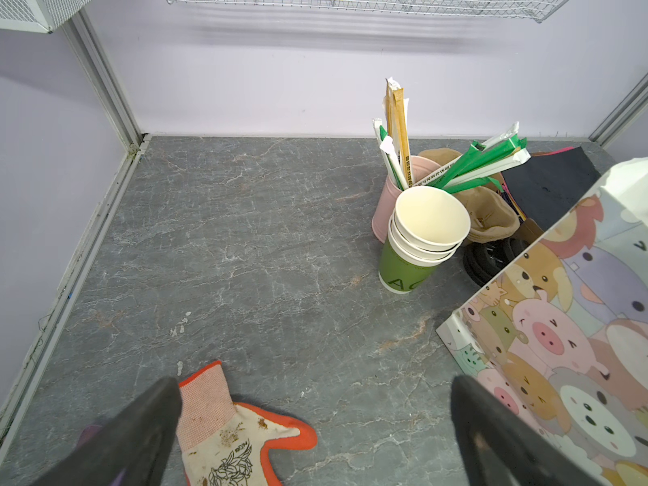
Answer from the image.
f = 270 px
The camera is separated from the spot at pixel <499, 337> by 12.0 in.
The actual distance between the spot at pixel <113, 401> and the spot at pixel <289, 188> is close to 16.1 in.
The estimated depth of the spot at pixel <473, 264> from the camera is 18.0 in.
